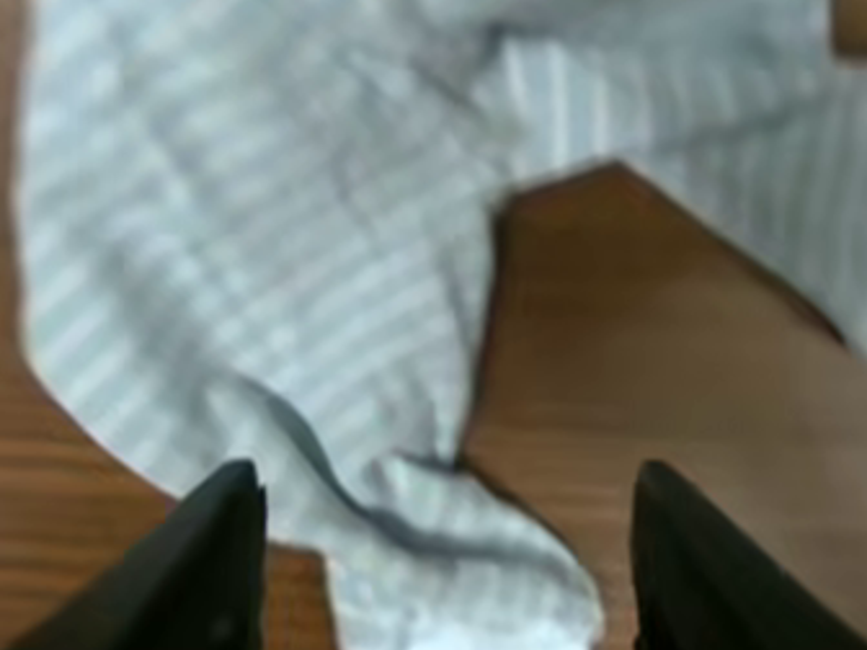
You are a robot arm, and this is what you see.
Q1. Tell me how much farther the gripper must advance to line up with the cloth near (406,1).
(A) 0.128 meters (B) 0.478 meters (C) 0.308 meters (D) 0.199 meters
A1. (A)

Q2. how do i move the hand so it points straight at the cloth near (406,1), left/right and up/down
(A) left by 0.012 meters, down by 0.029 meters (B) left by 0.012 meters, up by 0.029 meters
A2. (B)

